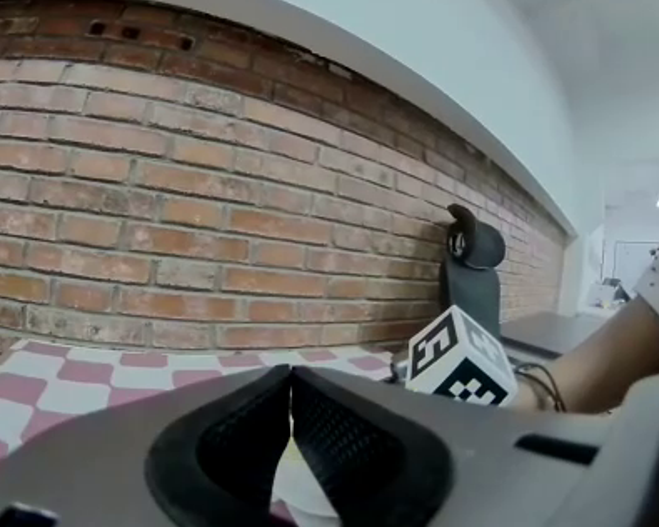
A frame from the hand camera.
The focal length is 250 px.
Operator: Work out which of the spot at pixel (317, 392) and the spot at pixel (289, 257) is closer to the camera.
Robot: The spot at pixel (317, 392).
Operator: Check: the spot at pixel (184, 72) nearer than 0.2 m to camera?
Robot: No.
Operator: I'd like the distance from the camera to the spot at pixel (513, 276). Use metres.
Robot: ~1.208 m.
